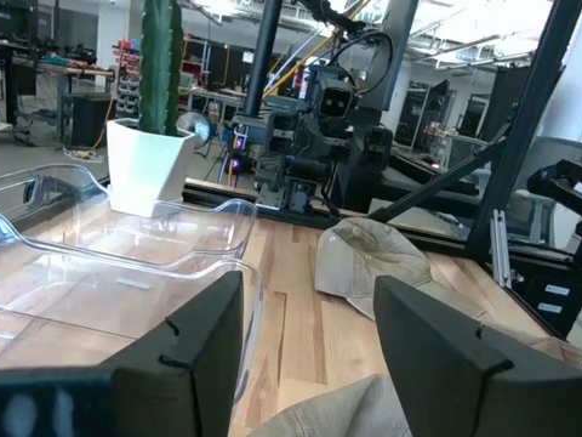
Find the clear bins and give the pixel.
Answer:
(107, 248)

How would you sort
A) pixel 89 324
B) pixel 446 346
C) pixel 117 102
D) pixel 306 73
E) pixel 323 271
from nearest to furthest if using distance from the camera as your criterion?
pixel 446 346
pixel 89 324
pixel 323 271
pixel 306 73
pixel 117 102

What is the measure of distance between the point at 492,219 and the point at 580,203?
11.7 cm

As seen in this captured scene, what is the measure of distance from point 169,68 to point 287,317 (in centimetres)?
30.1

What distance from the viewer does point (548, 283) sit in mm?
531

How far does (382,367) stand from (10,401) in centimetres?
31.9

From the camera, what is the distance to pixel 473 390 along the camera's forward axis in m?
0.06

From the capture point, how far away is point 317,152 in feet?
1.82

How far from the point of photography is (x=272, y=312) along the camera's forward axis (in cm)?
36.0

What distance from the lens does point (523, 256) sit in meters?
0.54

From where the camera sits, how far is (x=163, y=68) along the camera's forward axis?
433mm

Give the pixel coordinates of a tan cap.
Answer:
(372, 256)

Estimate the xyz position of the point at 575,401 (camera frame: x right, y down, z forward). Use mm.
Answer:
(33, 21, 46)

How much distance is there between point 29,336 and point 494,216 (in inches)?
20.24

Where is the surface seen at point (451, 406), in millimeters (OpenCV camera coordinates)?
(29, 34, 71)

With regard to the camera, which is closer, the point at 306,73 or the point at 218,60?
the point at 306,73

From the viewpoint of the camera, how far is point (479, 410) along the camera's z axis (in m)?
0.06

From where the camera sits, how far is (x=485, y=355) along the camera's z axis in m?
0.07

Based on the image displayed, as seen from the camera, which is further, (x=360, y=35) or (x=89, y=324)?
(x=360, y=35)
